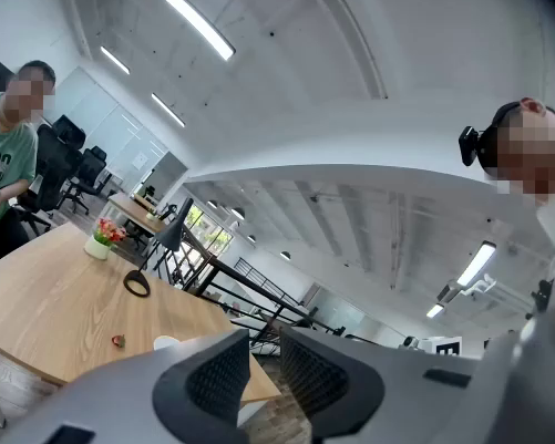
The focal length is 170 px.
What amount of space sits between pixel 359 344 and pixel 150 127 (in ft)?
19.488

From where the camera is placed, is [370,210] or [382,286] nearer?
[370,210]

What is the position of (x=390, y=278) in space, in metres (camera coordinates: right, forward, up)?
(3.557, 4.559, -1.655)

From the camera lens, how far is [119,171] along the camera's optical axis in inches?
139.89

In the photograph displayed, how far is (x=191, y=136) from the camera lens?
4.649 meters

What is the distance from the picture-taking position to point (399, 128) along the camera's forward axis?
1188mm

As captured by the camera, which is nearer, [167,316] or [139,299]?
[139,299]

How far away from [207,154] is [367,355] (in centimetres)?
610.6

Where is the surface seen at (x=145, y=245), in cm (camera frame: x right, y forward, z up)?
(-266.7, 278.0, -41.2)

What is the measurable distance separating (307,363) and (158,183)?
6.070 m

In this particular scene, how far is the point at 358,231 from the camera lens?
407.9 cm

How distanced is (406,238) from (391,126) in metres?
2.614

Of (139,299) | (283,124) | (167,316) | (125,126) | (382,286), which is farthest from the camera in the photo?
(382,286)

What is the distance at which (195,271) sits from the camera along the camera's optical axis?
142.7cm

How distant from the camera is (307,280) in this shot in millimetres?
5953

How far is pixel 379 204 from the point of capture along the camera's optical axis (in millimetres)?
2964

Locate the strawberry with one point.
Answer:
[117,341]

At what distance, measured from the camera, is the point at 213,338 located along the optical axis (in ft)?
0.247
